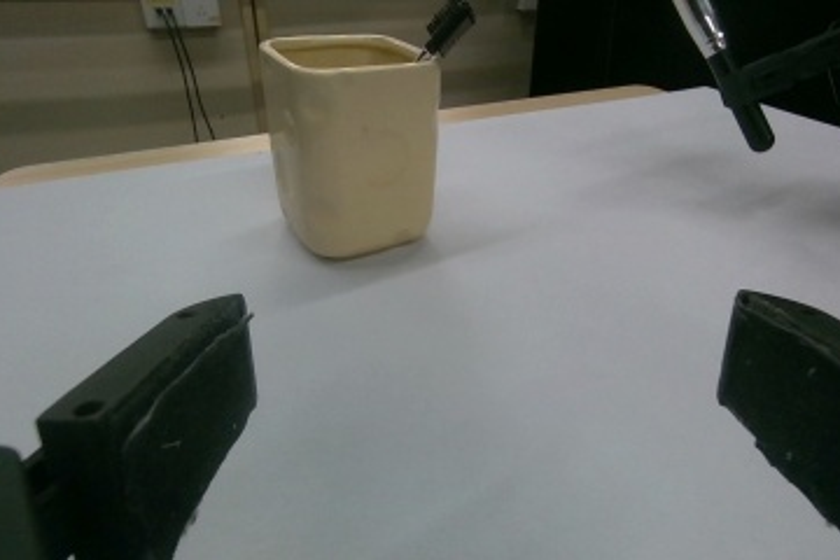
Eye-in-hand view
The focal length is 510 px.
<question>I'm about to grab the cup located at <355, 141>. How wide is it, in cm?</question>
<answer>9.0 centimeters</answer>
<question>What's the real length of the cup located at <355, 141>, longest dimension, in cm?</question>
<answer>13.4 centimeters</answer>
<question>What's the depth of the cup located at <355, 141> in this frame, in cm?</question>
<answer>25.4 centimeters</answer>
